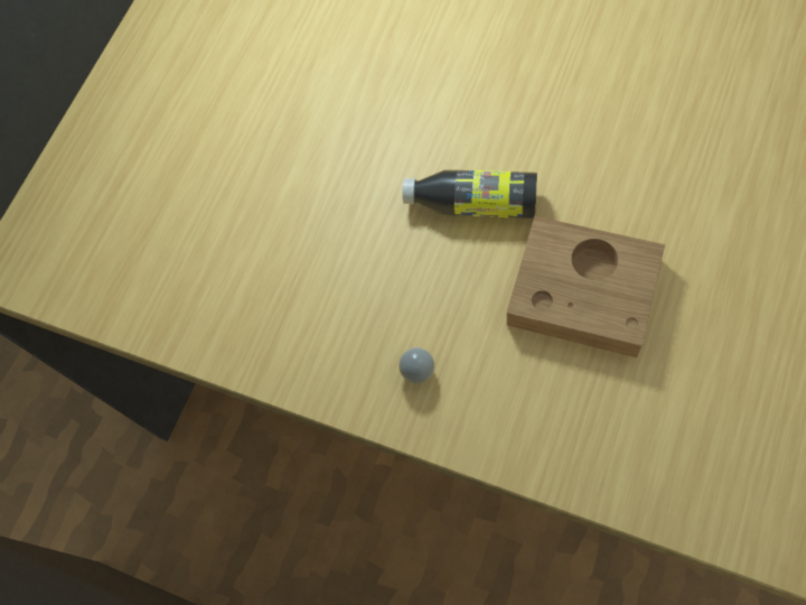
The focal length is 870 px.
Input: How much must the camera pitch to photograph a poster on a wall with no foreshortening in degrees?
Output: About 66°
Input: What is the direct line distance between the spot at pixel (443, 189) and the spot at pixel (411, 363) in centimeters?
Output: About 21 centimeters
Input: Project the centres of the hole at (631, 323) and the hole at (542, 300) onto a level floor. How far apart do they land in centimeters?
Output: About 10 centimeters
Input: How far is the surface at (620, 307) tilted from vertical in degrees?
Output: About 90°
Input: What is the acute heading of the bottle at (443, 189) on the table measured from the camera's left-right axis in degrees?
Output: About 6°
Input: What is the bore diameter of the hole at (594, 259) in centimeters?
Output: About 5 centimeters
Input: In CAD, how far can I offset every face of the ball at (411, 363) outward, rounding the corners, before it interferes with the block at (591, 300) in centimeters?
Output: About 9 centimeters
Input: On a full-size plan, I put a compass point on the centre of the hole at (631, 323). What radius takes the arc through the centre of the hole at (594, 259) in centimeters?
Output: About 8 centimeters
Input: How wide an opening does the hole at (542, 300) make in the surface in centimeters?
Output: About 2 centimeters
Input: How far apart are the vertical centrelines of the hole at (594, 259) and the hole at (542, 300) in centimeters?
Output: About 8 centimeters
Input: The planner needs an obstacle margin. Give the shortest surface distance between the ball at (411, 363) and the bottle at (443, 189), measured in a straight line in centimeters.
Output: About 17 centimeters
